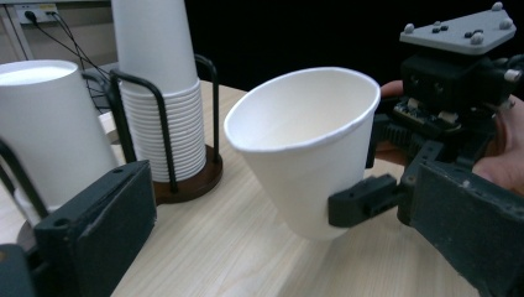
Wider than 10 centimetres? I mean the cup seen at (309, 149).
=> No
